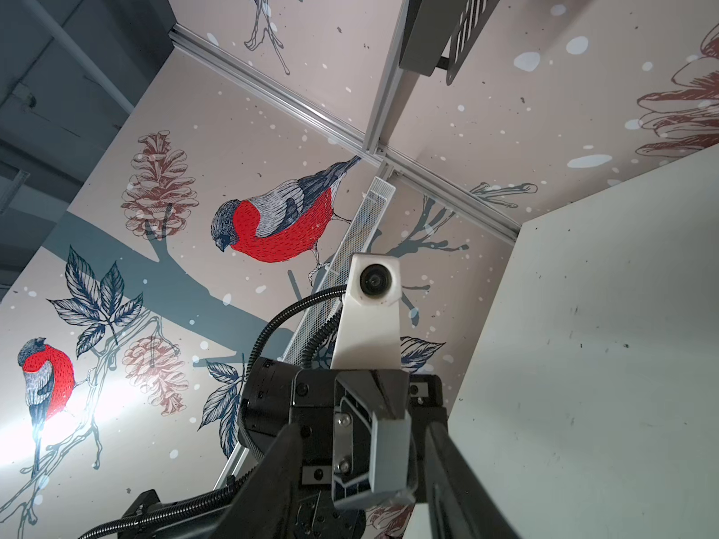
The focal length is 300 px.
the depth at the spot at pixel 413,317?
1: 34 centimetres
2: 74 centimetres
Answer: 2
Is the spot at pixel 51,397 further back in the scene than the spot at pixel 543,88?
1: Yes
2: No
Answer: 1
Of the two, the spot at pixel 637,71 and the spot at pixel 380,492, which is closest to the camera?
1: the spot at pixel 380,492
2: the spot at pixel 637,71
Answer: 1
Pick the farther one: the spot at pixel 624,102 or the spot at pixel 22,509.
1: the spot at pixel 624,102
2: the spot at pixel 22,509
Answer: 2
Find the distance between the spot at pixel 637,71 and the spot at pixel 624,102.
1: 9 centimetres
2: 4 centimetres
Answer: 2
